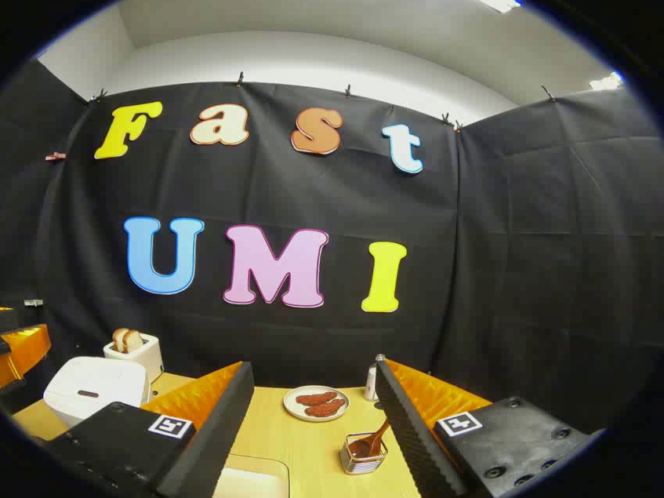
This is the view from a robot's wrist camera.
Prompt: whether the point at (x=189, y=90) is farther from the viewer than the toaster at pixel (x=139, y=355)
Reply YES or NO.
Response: YES.

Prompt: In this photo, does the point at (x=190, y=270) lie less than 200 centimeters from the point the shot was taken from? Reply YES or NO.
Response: YES.

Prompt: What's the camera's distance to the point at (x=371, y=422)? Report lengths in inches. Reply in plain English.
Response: The point at (x=371, y=422) sits 21.2 inches from the camera.

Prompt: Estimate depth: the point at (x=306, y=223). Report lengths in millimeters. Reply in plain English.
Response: The point at (x=306, y=223) has a depth from the camera of 887 millimeters.

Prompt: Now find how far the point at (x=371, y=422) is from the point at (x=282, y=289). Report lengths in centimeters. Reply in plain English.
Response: The estimated distance from the point at (x=371, y=422) to the point at (x=282, y=289) is 57.8 centimeters.

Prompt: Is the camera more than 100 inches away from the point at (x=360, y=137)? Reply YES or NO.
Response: NO.

